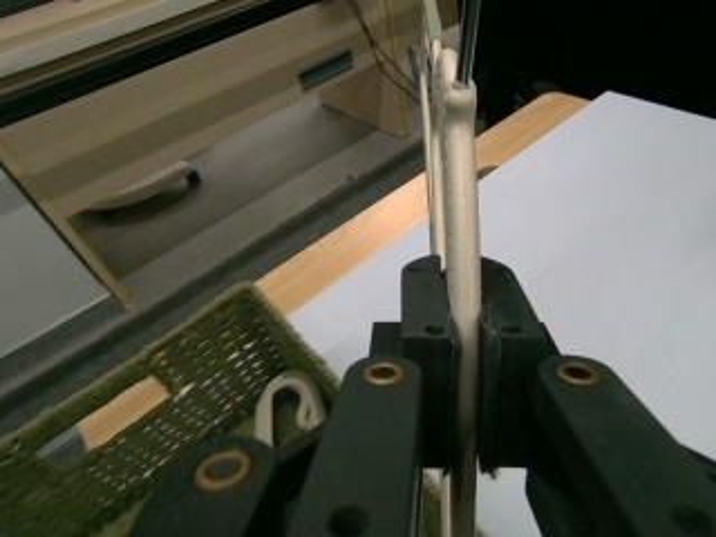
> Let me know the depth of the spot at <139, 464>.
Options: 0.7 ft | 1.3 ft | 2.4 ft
1.3 ft
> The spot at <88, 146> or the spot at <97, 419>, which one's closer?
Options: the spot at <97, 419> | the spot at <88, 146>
the spot at <97, 419>
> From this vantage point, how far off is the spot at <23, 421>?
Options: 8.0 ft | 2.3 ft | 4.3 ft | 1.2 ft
4.3 ft
